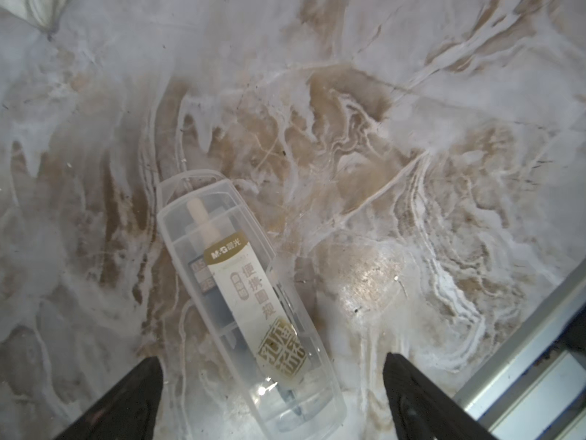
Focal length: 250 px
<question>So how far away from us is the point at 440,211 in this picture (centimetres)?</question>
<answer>13.9 cm.</answer>
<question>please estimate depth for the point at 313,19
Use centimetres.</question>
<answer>13.6 cm.</answer>
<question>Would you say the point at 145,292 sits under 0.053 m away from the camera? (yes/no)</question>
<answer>No.</answer>
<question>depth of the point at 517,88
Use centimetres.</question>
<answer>14.3 cm.</answer>
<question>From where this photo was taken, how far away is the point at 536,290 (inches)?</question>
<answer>5.6 in.</answer>
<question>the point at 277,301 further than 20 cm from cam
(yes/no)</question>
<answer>No.</answer>
